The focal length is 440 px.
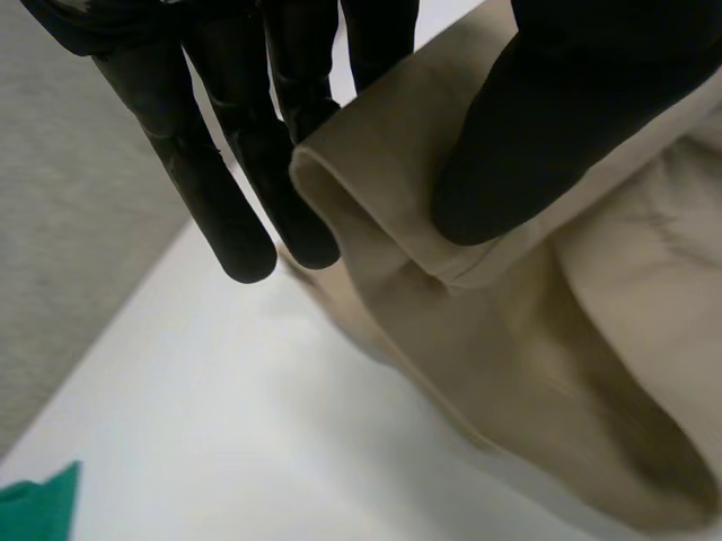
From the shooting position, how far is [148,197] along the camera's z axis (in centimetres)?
64.4

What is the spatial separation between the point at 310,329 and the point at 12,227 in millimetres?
452

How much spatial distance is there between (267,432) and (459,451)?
143 mm

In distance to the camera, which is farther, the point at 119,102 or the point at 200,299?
the point at 119,102

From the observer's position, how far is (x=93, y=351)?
60.5 centimetres

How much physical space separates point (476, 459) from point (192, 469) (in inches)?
8.68

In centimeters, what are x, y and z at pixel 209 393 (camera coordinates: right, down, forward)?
(-12.8, 10.1, 37.1)

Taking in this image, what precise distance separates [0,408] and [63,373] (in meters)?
0.075

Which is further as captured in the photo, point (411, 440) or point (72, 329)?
point (72, 329)

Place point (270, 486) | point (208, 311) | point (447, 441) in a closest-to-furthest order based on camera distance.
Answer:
1. point (447, 441)
2. point (270, 486)
3. point (208, 311)

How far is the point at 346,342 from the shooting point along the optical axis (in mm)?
310

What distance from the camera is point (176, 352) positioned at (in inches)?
17.70

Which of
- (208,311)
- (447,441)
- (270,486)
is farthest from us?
(208,311)

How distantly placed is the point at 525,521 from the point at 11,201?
64.2 centimetres

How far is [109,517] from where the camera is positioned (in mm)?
349

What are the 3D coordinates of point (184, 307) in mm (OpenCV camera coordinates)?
(-203, 38, 505)

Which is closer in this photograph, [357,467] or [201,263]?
[357,467]

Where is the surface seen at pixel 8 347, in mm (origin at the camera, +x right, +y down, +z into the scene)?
(-446, 93, 554)

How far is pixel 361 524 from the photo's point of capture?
0.737ft

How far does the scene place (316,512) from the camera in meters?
0.244

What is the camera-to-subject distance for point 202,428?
349 mm

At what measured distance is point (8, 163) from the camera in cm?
53.4

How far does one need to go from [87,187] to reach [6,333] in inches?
8.25
